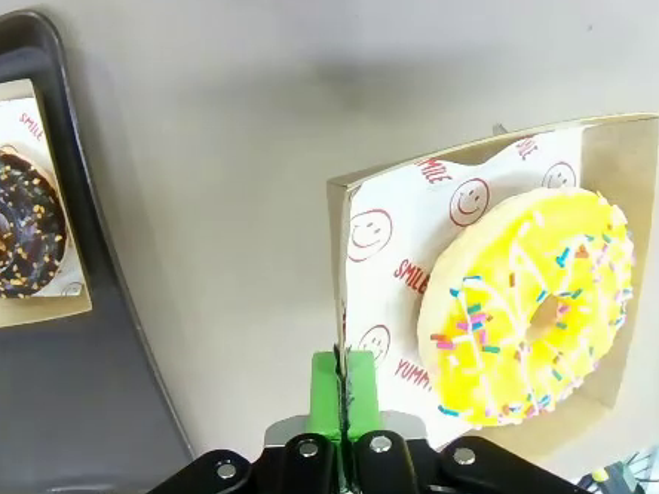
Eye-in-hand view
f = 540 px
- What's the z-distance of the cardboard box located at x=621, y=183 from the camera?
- Looks like 18.3 centimetres.
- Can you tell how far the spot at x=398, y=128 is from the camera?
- About 32.9 centimetres.
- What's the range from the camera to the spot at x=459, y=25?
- About 30.9 centimetres.
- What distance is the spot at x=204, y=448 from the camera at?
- Depth: 40.3 centimetres.
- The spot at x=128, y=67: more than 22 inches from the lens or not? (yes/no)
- no
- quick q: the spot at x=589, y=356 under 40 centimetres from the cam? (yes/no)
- yes
